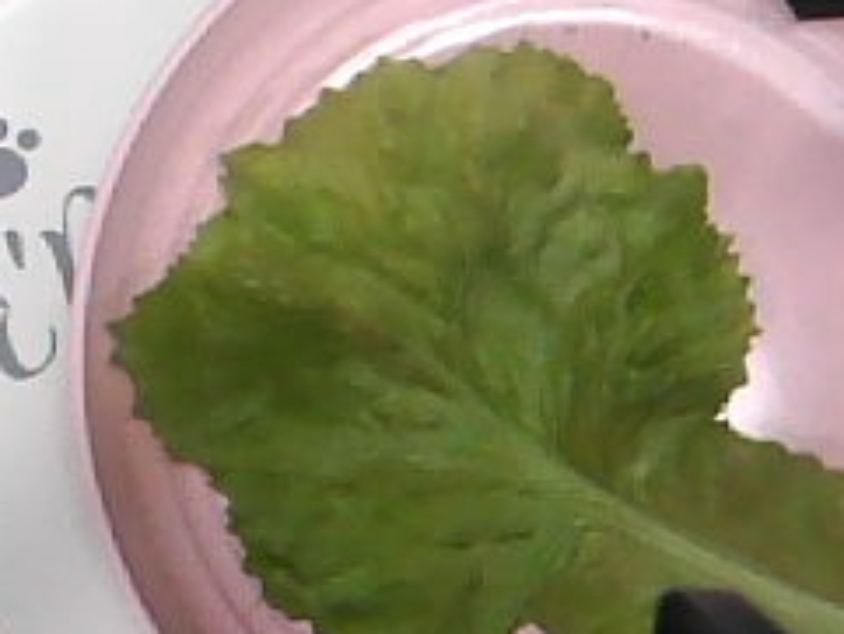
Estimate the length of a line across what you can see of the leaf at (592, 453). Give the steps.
True size ≈ 10.3 cm
Edges: (318, 630), (748, 353)
Size in the image = √((748 − 318)² + (630 − 353)²) = 511 px
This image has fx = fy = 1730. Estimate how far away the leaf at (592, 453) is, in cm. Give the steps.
Depth = focal length × true size ÷ size in the image = 1730 × 10.3 ÷ 511 = 34.9 cm
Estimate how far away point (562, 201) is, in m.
0.348
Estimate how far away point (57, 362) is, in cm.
37.4
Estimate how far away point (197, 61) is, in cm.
37.2
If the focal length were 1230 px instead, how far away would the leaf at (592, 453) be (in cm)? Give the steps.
Depth = focal length × true size ÷ size in the image = 1230 × 10.3 ÷ 511 = 24.8 cm
